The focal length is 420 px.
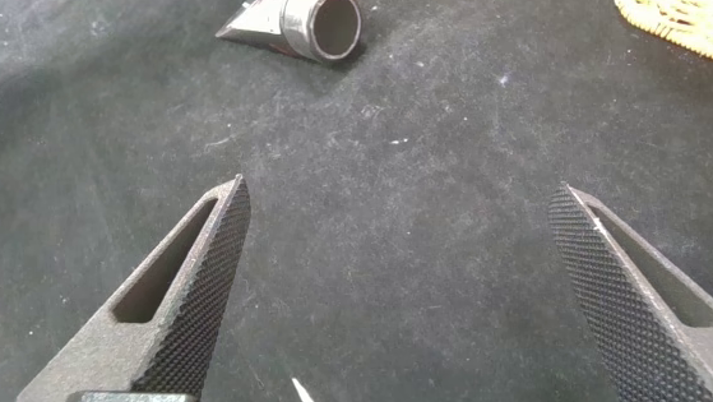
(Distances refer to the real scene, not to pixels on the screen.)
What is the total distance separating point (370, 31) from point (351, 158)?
0.343 feet

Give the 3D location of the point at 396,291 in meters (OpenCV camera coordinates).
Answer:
(0.021, 0.047, 0.213)

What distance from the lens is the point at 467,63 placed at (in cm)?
25.9

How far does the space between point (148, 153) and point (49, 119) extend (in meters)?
0.136

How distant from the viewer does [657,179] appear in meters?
0.195

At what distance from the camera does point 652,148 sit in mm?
202

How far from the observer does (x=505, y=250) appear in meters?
0.203

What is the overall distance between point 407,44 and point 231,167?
14.6 centimetres

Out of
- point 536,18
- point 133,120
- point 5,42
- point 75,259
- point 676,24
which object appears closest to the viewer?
point 676,24

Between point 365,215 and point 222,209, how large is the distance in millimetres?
130

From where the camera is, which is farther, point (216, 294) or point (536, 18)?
point (536, 18)

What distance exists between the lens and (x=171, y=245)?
0.103 meters

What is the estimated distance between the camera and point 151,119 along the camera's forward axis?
335 millimetres

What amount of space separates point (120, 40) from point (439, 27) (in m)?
0.304

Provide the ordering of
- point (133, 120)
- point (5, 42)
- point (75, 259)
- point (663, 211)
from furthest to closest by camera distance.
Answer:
point (5, 42) > point (133, 120) > point (75, 259) > point (663, 211)

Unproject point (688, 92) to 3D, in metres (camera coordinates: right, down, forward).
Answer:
(0.171, -0.056, 0.208)

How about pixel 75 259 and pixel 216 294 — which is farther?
pixel 75 259

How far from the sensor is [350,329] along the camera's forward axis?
212mm

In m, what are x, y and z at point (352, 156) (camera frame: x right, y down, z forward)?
(-0.002, -0.027, 0.257)

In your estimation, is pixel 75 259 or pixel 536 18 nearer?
pixel 536 18

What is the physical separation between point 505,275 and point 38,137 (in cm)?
40.1

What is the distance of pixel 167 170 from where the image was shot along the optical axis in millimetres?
305

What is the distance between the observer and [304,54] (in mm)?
286
